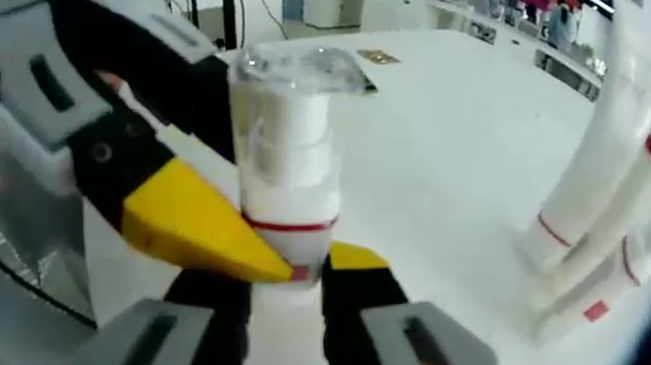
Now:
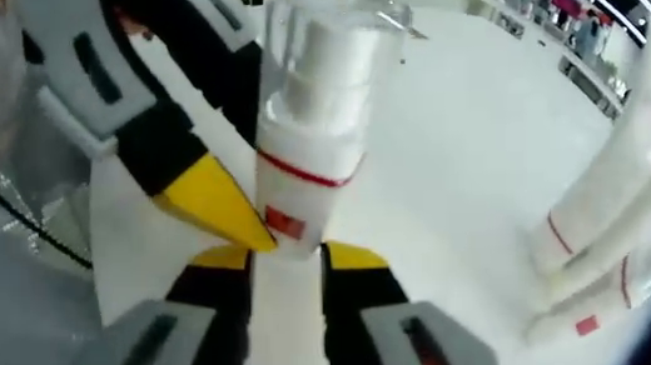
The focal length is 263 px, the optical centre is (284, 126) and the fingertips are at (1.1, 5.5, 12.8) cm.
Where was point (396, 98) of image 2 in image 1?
[372, 126]
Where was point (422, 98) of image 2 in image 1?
[399, 122]
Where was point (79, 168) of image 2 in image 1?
[69, 223]
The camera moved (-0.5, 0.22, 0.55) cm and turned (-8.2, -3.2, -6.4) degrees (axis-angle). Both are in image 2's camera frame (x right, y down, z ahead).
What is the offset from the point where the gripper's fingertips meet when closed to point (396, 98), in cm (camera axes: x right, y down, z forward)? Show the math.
Match in image 1: (372, 126)
Lens distortion: small
Corrected for the turn = (372, 126) rotated by (8.2, 3.2, 6.4) degrees = (391, 99)
Parallax in x = 391 - 396 = -5 px, too small to triangulate
Estimated depth: about 23.9 cm
Right of the camera: about 10.9 cm
Down from the camera: about -2.8 cm
Offset = (right, down, depth) - fingertips = (10.9, -2.8, 23.9) - (1.1, 5.5, 12.8) = (9.8, -8.3, 11.1) cm
Between the fingers? no
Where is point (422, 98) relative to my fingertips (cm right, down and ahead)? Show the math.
Match in image 1: (399, 122)
Lens distortion: too large to triangulate
Estimated depth: about 24.4 cm
Right of the camera: about 14.3 cm
Down from the camera: about -3.0 cm
Offset = (right, down, depth) - fingertips = (14.3, -3.0, 24.4) - (1.1, 5.5, 12.8) = (13.2, -8.5, 11.6) cm
Between the fingers? no
